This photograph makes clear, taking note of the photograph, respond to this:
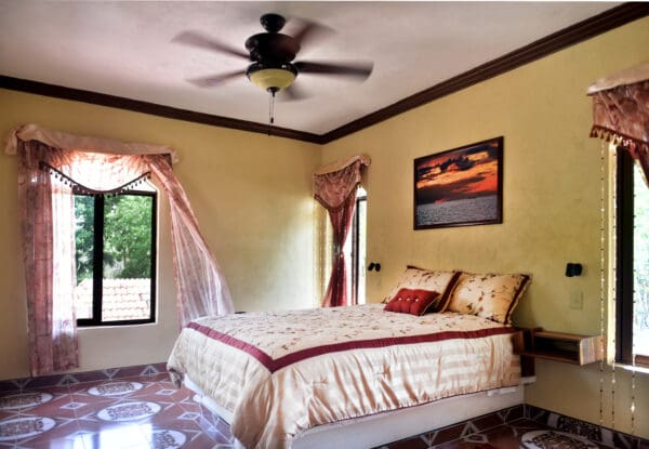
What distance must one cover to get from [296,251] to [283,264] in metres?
0.25

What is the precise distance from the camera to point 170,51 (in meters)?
3.51

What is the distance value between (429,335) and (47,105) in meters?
4.02

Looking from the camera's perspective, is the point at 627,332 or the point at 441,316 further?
the point at 441,316

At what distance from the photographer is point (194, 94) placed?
14.8ft

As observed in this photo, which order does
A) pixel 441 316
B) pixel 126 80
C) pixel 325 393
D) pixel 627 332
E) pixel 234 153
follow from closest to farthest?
pixel 325 393 < pixel 627 332 < pixel 441 316 < pixel 126 80 < pixel 234 153

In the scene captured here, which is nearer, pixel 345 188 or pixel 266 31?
pixel 266 31

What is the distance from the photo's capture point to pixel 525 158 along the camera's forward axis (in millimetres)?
3488

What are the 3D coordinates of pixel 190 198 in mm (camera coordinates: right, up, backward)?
(-1464, 285, -5023)

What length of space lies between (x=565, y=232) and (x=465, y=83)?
156 cm

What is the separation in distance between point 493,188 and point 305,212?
2.72m

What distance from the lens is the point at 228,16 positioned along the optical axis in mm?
2961

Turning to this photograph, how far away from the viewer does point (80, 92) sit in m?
4.44

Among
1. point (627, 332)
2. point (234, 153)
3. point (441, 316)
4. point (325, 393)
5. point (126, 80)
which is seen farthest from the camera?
point (234, 153)

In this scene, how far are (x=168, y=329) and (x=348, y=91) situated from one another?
3049 millimetres

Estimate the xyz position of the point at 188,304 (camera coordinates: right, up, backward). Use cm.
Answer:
(-142, -84, -480)

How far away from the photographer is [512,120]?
3607 mm

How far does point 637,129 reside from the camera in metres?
2.70

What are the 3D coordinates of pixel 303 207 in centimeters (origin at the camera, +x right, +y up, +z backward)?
(-27, 22, -589)

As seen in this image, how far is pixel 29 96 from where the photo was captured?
4.24 meters

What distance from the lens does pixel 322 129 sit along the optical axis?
571cm

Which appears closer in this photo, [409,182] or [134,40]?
[134,40]

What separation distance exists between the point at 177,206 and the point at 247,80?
1555 millimetres
